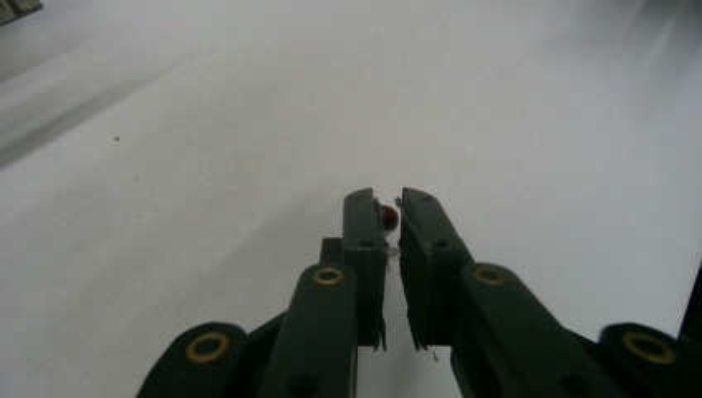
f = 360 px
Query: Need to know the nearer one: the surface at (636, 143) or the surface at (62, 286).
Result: The surface at (62, 286).
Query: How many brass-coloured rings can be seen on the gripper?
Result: There are four brass-coloured rings.
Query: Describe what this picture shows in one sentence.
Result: A dark gripper with worn fingertips reaches over a plain whitish surface, with a small reddish-brown object visible at its tips.
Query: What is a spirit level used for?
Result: It is used to check whether a surface is perfectly horizontal or vertical.
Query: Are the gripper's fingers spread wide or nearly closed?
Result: The fingers are nearly closed, with a narrow gap between them.
